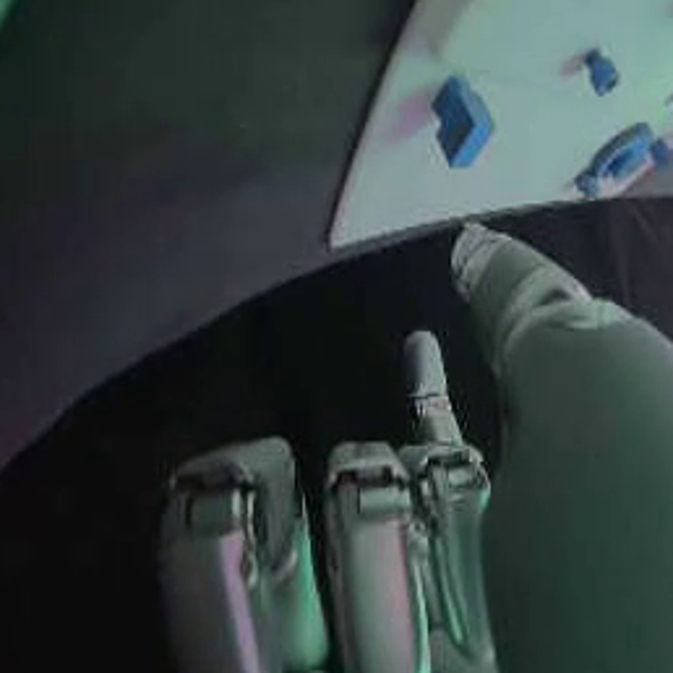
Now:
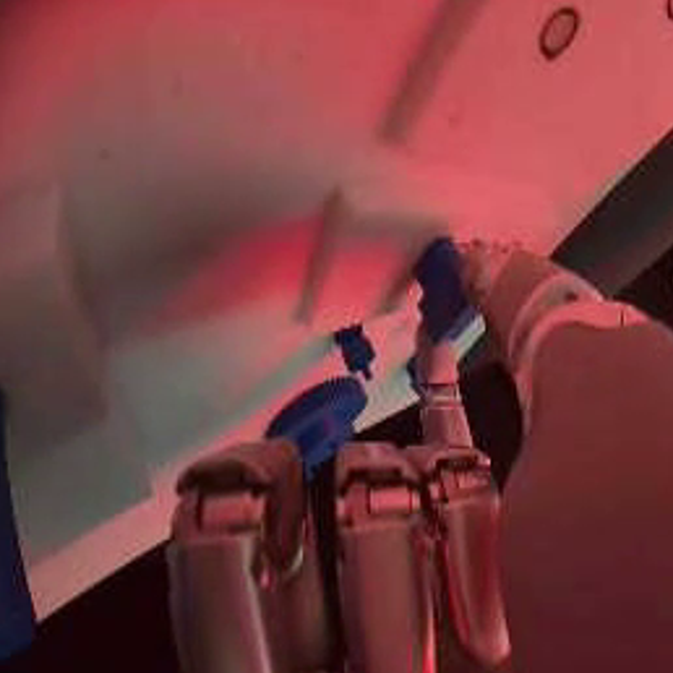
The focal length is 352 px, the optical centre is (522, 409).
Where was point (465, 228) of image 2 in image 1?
out of view
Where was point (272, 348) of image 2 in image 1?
out of view
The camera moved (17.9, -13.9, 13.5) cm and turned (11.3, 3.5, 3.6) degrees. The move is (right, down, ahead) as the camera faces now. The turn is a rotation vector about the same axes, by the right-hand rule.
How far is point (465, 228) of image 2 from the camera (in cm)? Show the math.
Same point in image 1: out of view, so can't triangulate
Depth by eye ~ 12.6 cm
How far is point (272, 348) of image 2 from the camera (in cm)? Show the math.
Same point in image 1: out of view, so can't triangulate
Depth by eye ~ 10.9 cm
